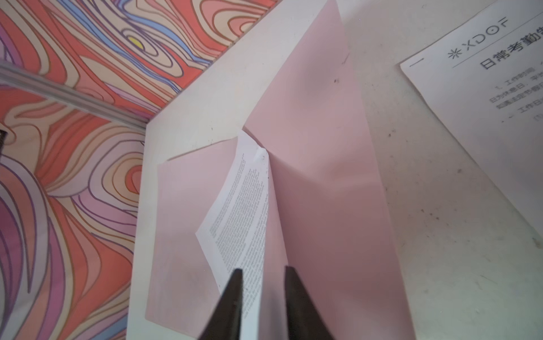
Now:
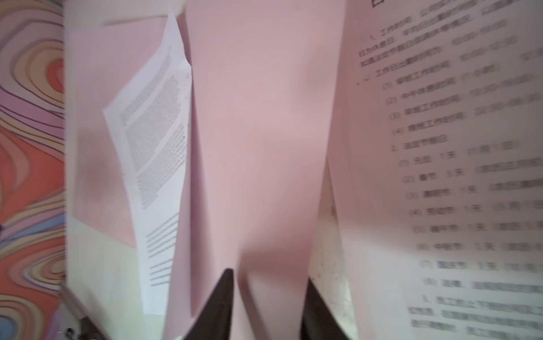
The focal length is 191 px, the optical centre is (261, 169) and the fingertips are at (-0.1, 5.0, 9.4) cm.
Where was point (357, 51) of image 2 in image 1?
[487, 99]
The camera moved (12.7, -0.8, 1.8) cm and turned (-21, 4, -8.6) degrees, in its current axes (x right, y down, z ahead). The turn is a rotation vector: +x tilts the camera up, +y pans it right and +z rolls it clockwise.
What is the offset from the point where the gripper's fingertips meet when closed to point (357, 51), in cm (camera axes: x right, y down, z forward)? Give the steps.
Same point in image 1: (487, 99)
Lens distortion: small
Without the rotation = (487, 99) rotated by (21, -4, 8.6) degrees = (508, 56)
Disparity in x = 508 - 357 = 151 px
Pixels from centre = 508 - 261 = 247 px
Depth = (focal length * move right - pixels from centre * move ahead) / disparity = (191 * 12.7 - 247 * 1.8) / 151 = (2425.7 - 444.6) / 151 = 1981.1 / 151 = 13.1 cm
Right of the camera ~ 6.6 cm
Down from the camera ~ -7.6 cm
Offset = (right, down, depth) - fingertips = (6.6, -7.6, 13.1) - (-0.1, 5.0, 9.4) = (6.7, -12.6, 3.7) cm
Is that point where the fingertips would close? no
